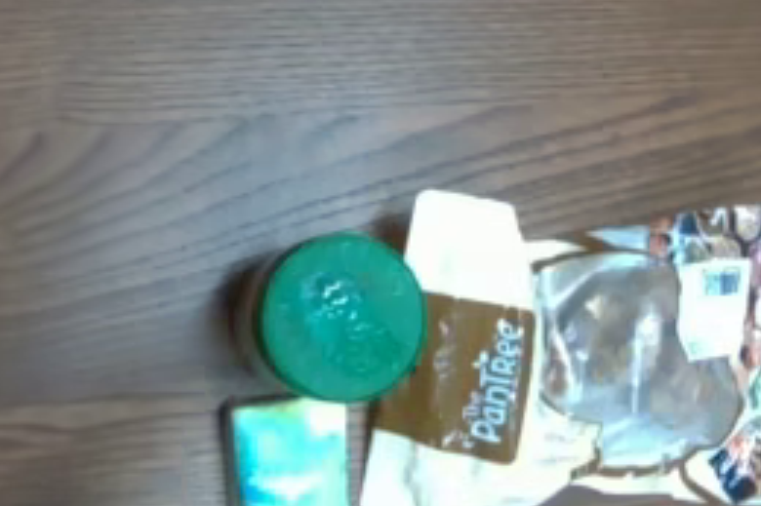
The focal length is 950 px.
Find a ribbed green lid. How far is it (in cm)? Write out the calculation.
Position in the image: (343, 299)
Edges: (340, 235), (340, 399)
Size in pixels = 399 − 235 = 164 px
Actual size ≈ 6.3 cm
Depth = focal length × actual size ÷ size in pixels = 950 × 6.3 ÷ 164 = 36.5 cm
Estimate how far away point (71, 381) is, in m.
0.43
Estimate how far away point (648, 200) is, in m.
0.50
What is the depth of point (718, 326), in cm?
47.7
